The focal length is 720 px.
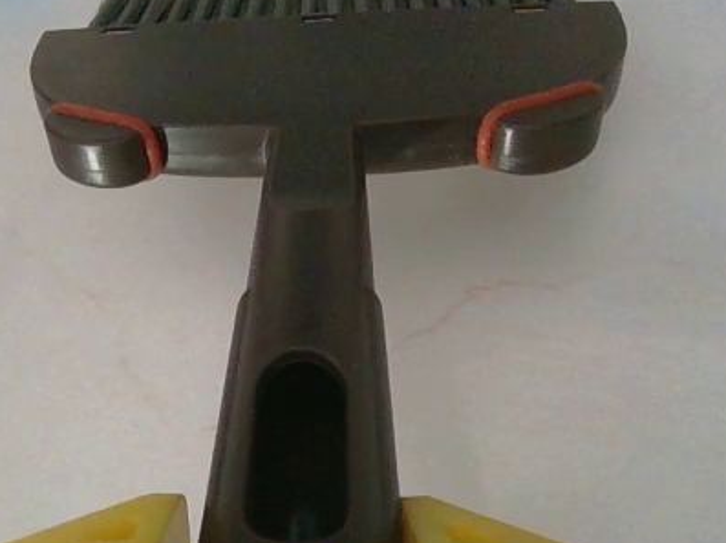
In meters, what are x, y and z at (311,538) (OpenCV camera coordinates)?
(-0.006, 0.033, 0.087)

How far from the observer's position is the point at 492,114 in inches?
6.24

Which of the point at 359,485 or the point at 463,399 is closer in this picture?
the point at 359,485

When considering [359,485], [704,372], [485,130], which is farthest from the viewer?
[704,372]

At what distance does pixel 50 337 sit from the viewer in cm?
22.5

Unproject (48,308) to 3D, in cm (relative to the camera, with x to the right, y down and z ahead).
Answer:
(-10.4, 1.2, 22.8)

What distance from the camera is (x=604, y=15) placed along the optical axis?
0.179m

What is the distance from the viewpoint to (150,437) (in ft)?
0.672

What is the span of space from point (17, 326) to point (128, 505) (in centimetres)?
17.0

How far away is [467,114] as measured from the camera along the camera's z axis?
0.517 feet

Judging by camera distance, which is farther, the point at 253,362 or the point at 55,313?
the point at 55,313

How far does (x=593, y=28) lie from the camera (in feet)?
0.577

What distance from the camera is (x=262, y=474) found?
9.1 cm

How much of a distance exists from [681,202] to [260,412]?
5.57 inches

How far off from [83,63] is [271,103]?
53mm

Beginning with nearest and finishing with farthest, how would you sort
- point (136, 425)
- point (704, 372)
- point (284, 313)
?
1. point (284, 313)
2. point (704, 372)
3. point (136, 425)

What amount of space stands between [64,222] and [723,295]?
0.199 meters

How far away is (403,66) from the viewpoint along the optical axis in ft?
0.553

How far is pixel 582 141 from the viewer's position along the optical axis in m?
0.162

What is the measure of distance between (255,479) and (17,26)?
10.23 inches

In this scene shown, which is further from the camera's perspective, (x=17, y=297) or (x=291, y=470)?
(x=17, y=297)

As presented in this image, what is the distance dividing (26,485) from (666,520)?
0.576 feet

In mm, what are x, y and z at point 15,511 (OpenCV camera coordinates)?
(-105, 73, 207)
